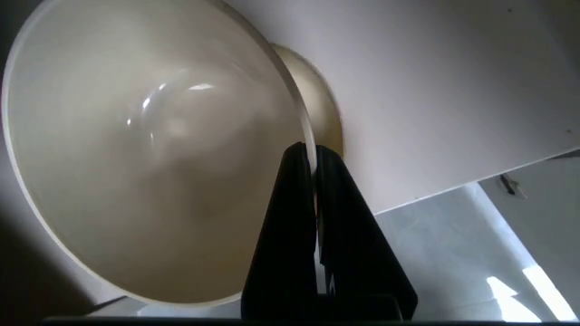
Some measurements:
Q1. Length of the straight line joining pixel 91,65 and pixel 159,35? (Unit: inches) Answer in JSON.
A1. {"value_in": 1.6}

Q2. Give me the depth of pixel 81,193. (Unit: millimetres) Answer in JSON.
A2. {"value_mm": 176}

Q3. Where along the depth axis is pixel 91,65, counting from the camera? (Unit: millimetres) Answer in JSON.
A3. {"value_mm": 165}

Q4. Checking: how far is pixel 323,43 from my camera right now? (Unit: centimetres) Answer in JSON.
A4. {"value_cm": 21.2}

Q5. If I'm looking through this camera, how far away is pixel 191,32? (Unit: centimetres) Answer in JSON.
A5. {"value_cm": 16.1}

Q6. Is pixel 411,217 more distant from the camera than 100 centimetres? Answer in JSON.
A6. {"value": false}

